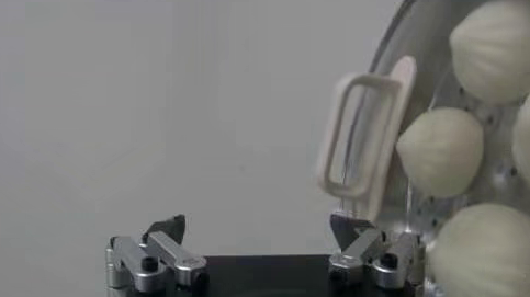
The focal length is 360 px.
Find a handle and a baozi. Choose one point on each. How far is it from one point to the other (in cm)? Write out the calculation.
Handle: at (364, 134), depth: about 37.2 cm
Baozi: at (440, 150), depth: about 28.5 cm
Offset in the image plane: about 3.3 cm
Depth offset = 37.2 - 28.5 = 8.7 cm
Total distance = sqrt(offset in the image plane^2 + depth offset^2) = sqrt(3.3^2 + 8.7^2) = 9.3 cm
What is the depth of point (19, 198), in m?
0.581
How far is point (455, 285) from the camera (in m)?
0.223
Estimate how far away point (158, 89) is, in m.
0.580
